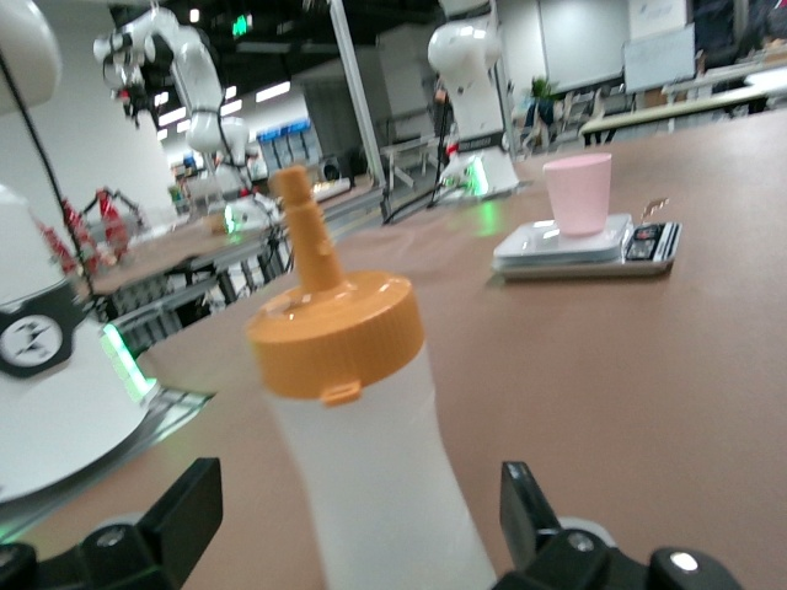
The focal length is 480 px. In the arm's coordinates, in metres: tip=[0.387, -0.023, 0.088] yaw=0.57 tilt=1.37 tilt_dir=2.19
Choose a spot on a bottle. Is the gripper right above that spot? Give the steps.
Bottle: at (369, 430)
Spot straight below the gripper: (365, 470)
Gap right in the image ≈ 0.010 m
Gap up in the image ≈ -0.021 m, ignoring height (the point only appears above the landing spot because of the viewpoint)
Image right, in the arm's axes = (cos(yaw), sin(yaw)) = (cos(0.57), sin(0.57)) = (0.842, 0.540)
Image up, in the arm's axes = (-sin(yaw), cos(yaw)) = (-0.540, 0.842)
Move = gap right × image right + gap up × image up = 0.010 × (0.842, 0.540) + (-0.021) × (-0.540, 0.842) = (0.020, -0.012) m
Goal = tip + move = (0.387, -0.023) + (0.020, -0.012) = (0.407, -0.035) m
Distance to move = √(0.020² + (-0.012)²) = 0.023 m
Lined up (within 0.02 m)? 0.023 ≥ 0.02, so no
